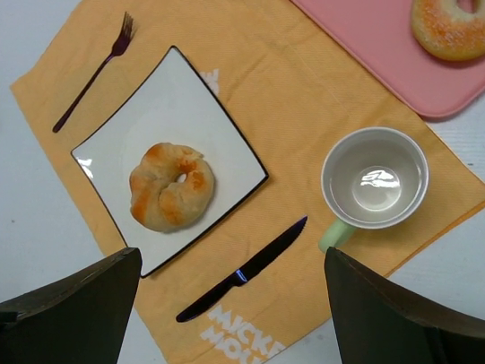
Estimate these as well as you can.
<question>am i left of the cup near (375, 177)
A) No
B) Yes</question>
<answer>B</answer>
<question>Check whether the pink tray near (368, 25) sits less than 20 centimeters away from the jaw tips.
A) Yes
B) No</question>
<answer>B</answer>
<question>Along the approach vector, what's the offset from the TCP to the cup near (375, 177)?
A) 17.9 centimeters
B) 10.5 centimeters
C) 30.4 centimeters
D) 6.2 centimeters</question>
<answer>A</answer>
